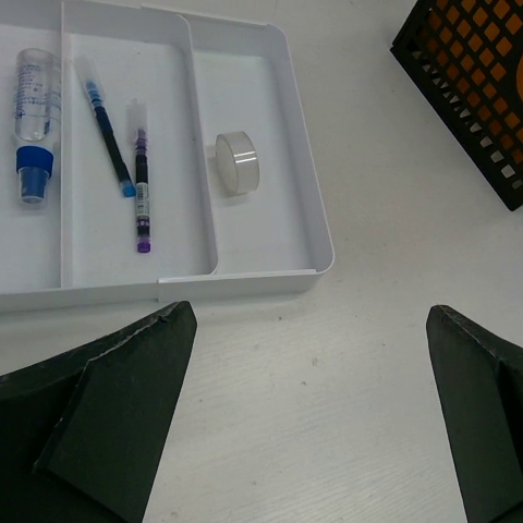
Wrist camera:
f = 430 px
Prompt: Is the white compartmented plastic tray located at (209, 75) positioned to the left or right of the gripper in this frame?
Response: Left.

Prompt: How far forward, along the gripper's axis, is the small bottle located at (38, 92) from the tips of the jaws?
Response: Approx. 22.4 centimeters.

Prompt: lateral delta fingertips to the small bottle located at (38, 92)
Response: 21.4 centimeters left.

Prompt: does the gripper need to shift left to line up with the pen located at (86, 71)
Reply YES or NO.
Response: YES.

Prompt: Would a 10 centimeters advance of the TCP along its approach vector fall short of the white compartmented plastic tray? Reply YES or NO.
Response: YES.

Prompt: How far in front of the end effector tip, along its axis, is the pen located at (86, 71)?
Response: Approx. 28.1 centimeters.

